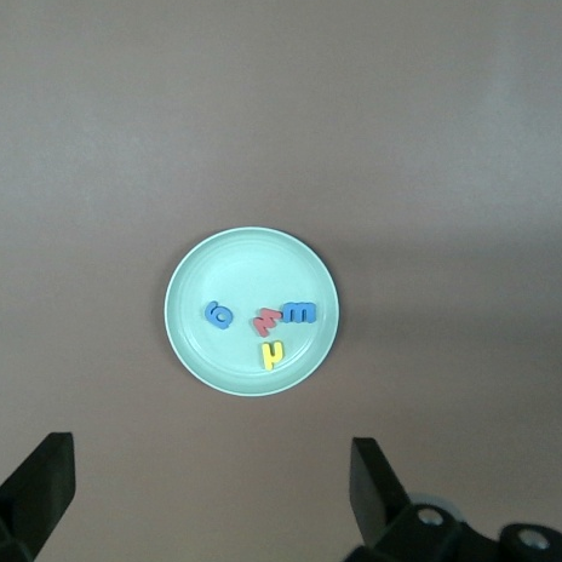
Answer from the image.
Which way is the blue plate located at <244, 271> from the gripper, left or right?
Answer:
The blue plate located at <244, 271>? right.
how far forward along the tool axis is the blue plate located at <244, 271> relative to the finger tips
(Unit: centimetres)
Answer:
39.3 centimetres in the pointing direction.
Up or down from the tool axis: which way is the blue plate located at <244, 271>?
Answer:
Move the gripper up.
